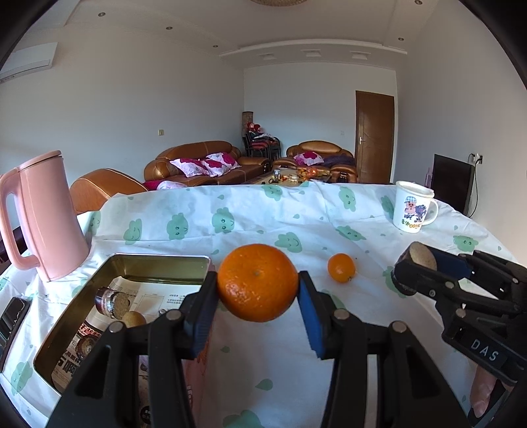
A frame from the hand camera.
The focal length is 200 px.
Q1. the large orange @ 257,277, width
[m]
A1. I'd put it at 0.04 metres.

Q2. Given the large orange @ 257,277 and the small orange mandarin @ 341,265, return the one farther from the camera.
A2. I'd go with the small orange mandarin.

Q3. what's the real distance the small orange mandarin @ 341,265 to the large orange @ 257,277
[m]
A3. Looks like 0.17 metres.

